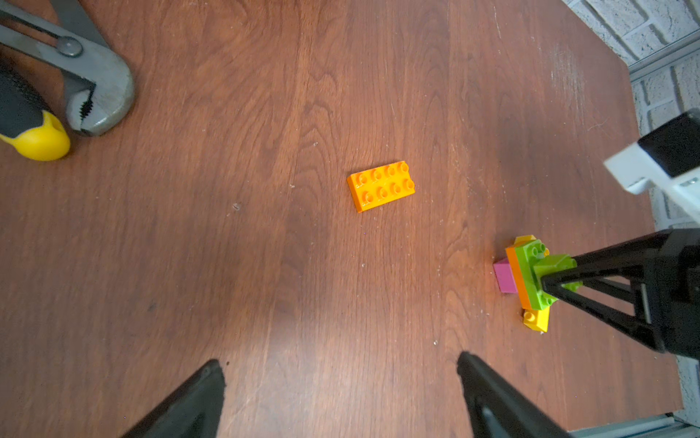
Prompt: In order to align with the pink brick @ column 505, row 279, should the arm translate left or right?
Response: right

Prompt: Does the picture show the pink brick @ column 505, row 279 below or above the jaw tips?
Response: above

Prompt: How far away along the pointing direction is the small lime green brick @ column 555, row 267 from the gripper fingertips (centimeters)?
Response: 14.1cm

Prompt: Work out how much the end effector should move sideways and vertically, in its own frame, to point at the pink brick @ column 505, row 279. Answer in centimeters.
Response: right: 18.6cm; down: 9.2cm

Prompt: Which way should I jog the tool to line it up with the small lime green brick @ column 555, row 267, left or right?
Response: right

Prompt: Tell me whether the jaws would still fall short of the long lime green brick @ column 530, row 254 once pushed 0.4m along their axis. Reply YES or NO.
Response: NO

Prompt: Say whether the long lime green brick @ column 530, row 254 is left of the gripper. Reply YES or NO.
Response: NO

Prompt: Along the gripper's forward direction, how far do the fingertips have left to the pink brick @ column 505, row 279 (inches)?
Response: 6.5in

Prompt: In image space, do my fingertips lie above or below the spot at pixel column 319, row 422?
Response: above

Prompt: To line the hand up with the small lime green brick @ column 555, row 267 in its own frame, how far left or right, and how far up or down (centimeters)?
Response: right: 21.3cm; down: 5.9cm

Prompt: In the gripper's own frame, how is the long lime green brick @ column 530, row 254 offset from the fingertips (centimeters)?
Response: right: 20.4cm; down: 6.0cm; forward: 16.5cm

